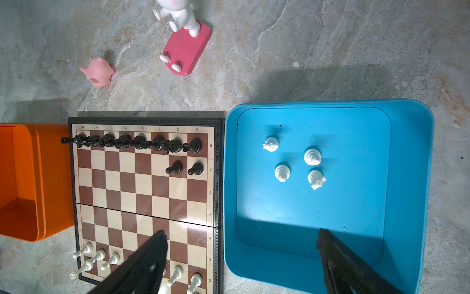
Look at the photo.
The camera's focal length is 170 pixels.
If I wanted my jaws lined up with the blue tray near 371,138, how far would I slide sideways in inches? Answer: 6.1 inches to the right
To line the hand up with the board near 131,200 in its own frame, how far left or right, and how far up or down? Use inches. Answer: 7.0 inches to the left; 4.3 inches down
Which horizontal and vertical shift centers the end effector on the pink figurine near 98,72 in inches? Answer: 8.7 inches to the left; 2.6 inches up
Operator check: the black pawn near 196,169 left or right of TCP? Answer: left
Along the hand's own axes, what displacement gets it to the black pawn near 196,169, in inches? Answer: 2.3 inches to the left; 1.6 inches down; 4.9 inches forward
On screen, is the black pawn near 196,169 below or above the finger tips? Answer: above
